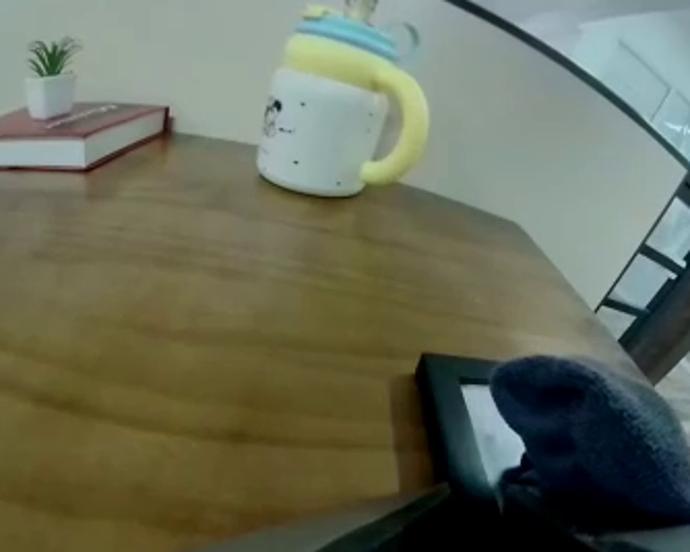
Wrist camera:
Estimate the distance between the camera and the spot at pixel x=519, y=265. about 31.1 cm
What's the depth of the spot at pixel x=550, y=228 in this frame? about 46.5 cm
Does the spot at pixel x=558, y=222 appear deeper in the image than the spot at pixel x=191, y=327? (Y/N) Y
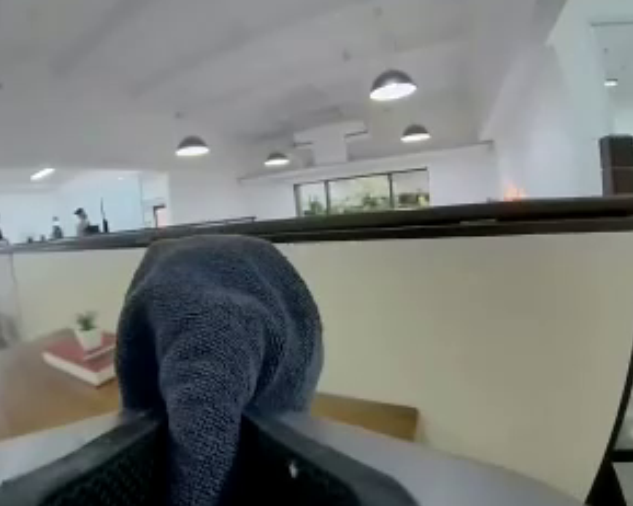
Estimate the distance between the camera and the spot at pixel x=301, y=200. about 650.7 cm
What's the depth of the spot at pixel x=331, y=189 in this frame? about 628.6 cm
Does the spot at pixel x=263, y=193 appear deeper in the image than the spot at pixel x=421, y=301? (Y/N) Y
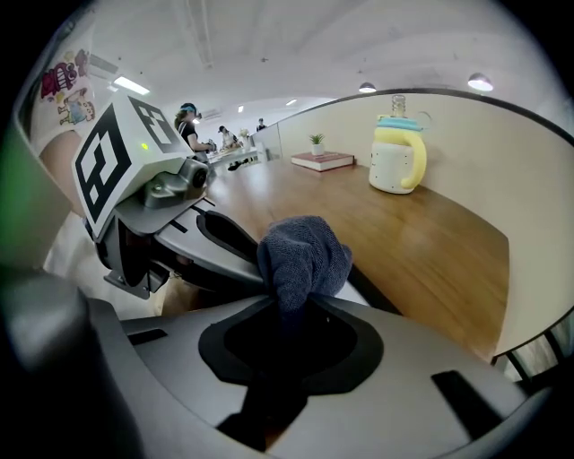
Estimate the distance between the camera and the spot at pixel x=284, y=190. about 35.1 cm
What's the depth of the spot at pixel x=400, y=174 in this frame? about 22.8 cm
Does the spot at pixel x=404, y=163 appear deeper in the image than the spot at pixel x=385, y=189? (Y/N) N
